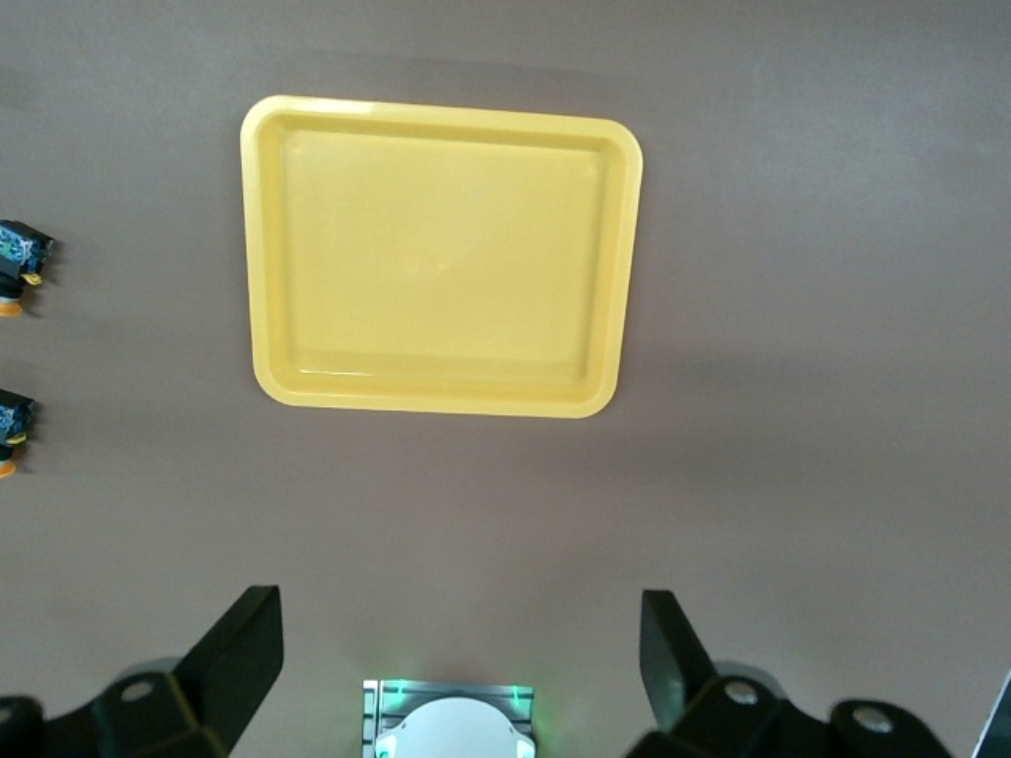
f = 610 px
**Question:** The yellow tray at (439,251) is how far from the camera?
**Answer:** About 55.5 cm.

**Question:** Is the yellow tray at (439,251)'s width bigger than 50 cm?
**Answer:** No.

